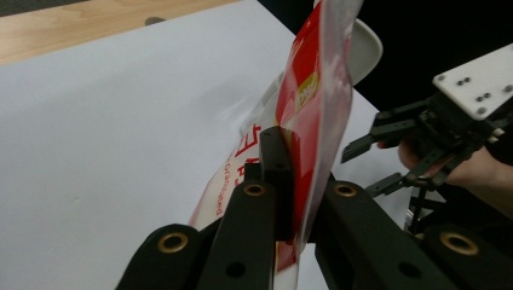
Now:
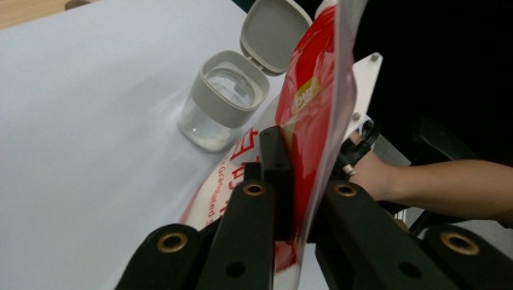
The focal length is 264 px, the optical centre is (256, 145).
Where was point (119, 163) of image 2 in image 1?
[191, 161]
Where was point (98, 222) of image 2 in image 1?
[174, 213]
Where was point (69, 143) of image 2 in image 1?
[150, 138]
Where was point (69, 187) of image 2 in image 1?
[150, 178]
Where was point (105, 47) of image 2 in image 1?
[180, 57]
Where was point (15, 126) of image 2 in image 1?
[108, 119]
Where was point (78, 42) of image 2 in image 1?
[157, 52]
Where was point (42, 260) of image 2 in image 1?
[129, 241]
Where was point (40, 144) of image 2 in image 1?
[127, 137]
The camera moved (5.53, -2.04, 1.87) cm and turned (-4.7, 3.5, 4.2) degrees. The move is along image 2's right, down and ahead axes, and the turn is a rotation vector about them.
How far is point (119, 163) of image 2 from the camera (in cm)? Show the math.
Match in image 1: (191, 161)
Lens distortion: small
Without the rotation = (191, 161) rotated by (4.7, -3.5, -4.2) degrees = (174, 145)
Shift in x = 174 - 119 = 55 px
Pixels from centre = 174 - 256 = -82 px
Depth = (focal length · move right - pixels from centre · move ahead) / shift = (264 · 5.53 - (-82) · 1.87) / 55 = (1459.92 - (-153.34)) / 55 = 1613.26 / 55 = 29.3 cm
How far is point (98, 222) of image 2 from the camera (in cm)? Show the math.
Match in image 1: (174, 213)
Lens distortion: small
Without the rotation = (174, 213) rotated by (4.7, -3.5, -4.2) degrees = (162, 198)
Shift in x = 162 - 98 = 64 px
Pixels from centre = 162 - 256 = -94 px
Depth = (focal length · move right - pixels from centre · move ahead) / shift = (264 · 5.53 - (-94) · 1.87) / 64 = (1459.92 - (-175.78)) / 64 = 1635.7 / 64 = 25.6 cm
